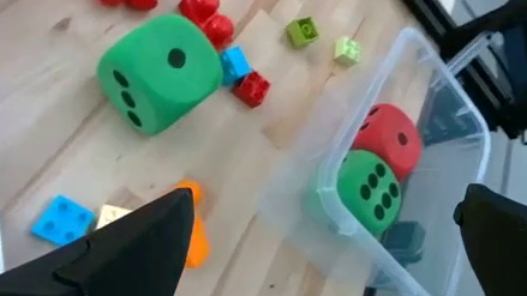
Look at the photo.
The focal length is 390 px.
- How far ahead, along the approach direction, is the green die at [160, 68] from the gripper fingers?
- 21.3 centimeters
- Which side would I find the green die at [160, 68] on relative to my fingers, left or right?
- Left
